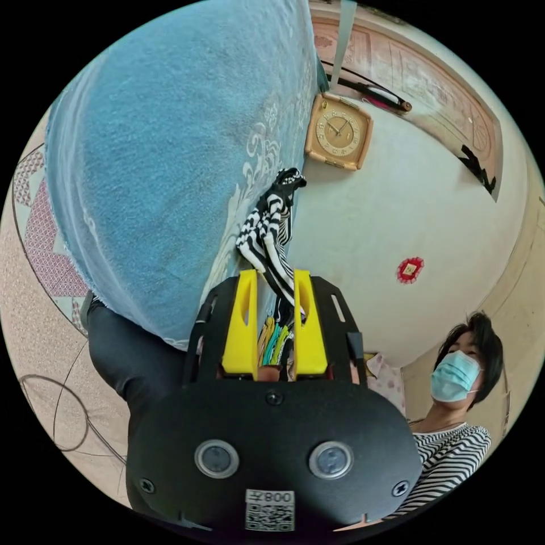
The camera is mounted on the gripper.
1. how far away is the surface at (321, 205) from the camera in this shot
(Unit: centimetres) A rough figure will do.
About 103 centimetres.
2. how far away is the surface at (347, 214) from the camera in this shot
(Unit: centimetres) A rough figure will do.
About 101 centimetres.
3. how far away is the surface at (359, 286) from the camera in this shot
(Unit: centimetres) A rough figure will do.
About 137 centimetres.
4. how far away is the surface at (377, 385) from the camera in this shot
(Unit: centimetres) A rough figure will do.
About 169 centimetres.
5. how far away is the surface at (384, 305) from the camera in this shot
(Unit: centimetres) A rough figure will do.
About 142 centimetres.
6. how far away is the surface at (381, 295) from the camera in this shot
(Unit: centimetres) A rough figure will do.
About 136 centimetres.
